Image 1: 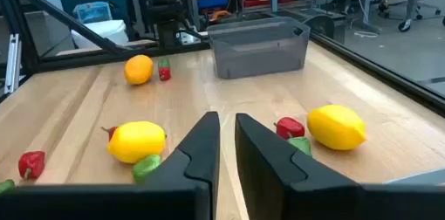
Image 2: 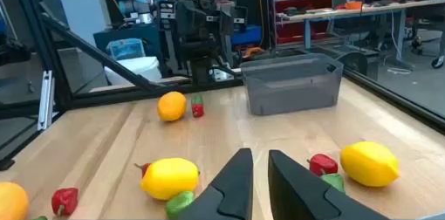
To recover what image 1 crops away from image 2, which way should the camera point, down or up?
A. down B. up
B
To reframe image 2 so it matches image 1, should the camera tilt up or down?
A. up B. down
B
